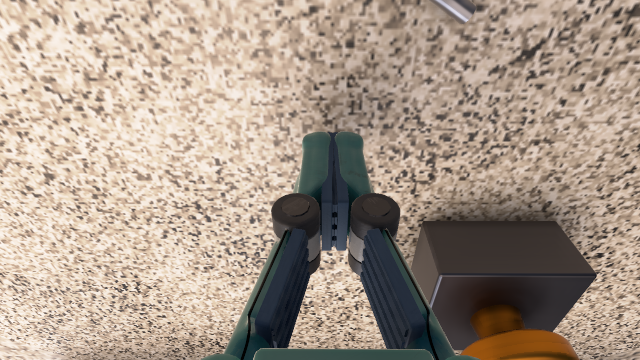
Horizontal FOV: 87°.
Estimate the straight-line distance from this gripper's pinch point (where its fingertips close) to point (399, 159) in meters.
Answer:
0.05

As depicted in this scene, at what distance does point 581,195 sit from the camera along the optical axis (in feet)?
0.62

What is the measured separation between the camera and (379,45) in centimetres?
14.0

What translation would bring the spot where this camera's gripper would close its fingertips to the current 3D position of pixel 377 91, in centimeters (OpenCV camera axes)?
(2.1, -3.8, 1.6)

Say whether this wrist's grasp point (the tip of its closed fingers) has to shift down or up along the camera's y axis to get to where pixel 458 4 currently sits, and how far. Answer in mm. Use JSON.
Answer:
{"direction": "up", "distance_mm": 62}

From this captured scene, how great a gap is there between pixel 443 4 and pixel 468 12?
10mm

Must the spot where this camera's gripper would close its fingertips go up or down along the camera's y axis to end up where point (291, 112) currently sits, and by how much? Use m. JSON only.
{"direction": "up", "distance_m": 0.030}

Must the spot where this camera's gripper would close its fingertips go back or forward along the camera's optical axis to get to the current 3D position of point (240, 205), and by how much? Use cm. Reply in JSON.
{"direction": "forward", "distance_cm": 6.0}

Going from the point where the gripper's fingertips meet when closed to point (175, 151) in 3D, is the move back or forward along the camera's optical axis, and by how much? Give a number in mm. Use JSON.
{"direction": "forward", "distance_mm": 37}

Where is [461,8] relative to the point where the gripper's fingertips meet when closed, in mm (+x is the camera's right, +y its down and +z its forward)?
(47, -61, -12)

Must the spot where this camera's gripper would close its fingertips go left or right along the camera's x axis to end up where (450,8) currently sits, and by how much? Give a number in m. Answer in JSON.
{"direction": "right", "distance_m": 0.043}

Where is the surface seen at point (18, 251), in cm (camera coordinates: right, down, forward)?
(-20.1, 4.8, 22.4)

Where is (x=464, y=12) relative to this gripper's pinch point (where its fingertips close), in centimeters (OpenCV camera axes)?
(4.9, -6.0, -1.1)

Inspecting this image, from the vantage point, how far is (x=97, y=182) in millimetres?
187

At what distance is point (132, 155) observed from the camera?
0.18 metres

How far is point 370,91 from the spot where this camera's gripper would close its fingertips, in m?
0.04

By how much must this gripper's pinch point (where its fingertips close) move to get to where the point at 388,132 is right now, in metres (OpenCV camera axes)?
(0.029, -0.021, 0.029)

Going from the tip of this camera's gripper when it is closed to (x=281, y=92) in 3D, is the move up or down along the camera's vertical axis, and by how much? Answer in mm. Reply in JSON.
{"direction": "up", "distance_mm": 38}
